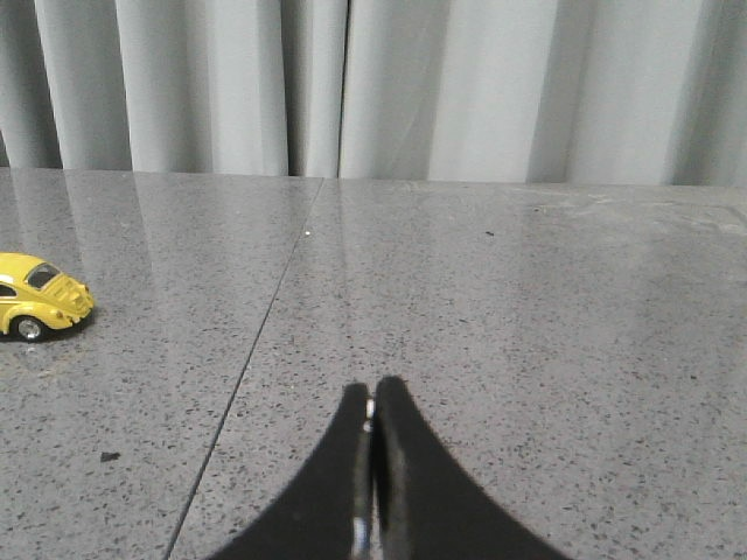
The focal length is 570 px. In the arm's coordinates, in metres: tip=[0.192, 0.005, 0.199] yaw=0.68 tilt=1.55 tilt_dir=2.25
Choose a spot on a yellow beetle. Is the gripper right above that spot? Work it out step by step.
Yellow beetle: pixel (42, 300)
Where the gripper would land: below the image
Gap right in the image ≈ -0.190 m
Gap up in the image ≈ 0.195 m
Image right, in the arm's axes = (cos(yaw), sin(yaw)) = (cos(0.68), sin(0.68)) = (0.778, 0.629)
Image up, in the arm's axes = (-sin(yaw), cos(yaw)) = (-0.629, 0.778)
Move = gap right * image right + gap up * image up = -0.190 * (0.778, 0.629) + 0.195 * (-0.629, 0.778) = (-0.270, 0.032) m
Goal = tip + move = (0.192, 0.005) + (-0.270, 0.032) = (-0.078, 0.037) m
Length of the move = sqrt((-0.270)^2 + 0.032^2) = 0.272 m
Lined up (within 0.02 m)? 0.272 >= 0.02, so no
